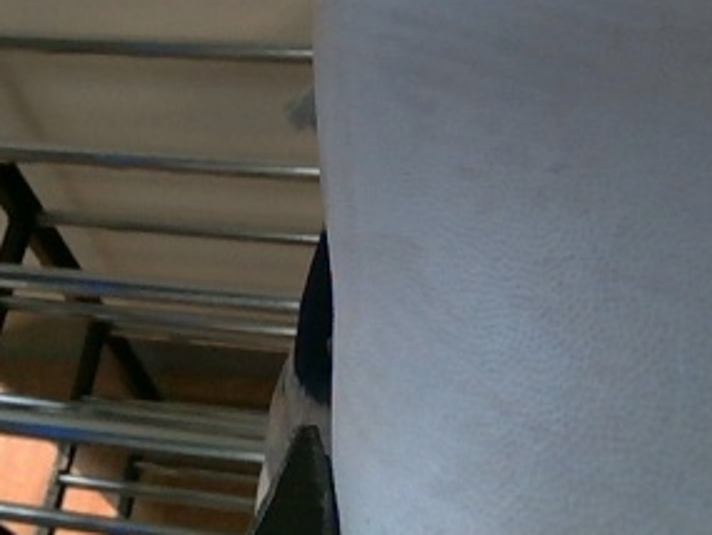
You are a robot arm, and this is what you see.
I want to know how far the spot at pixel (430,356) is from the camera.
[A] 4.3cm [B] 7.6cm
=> [B]
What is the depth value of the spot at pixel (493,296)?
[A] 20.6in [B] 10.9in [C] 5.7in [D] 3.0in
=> [D]
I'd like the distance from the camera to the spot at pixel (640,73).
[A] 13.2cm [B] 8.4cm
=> [B]
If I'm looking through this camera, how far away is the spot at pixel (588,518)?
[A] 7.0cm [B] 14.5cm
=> [A]
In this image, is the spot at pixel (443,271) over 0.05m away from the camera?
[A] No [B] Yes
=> [B]
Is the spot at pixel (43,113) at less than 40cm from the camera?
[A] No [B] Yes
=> [A]
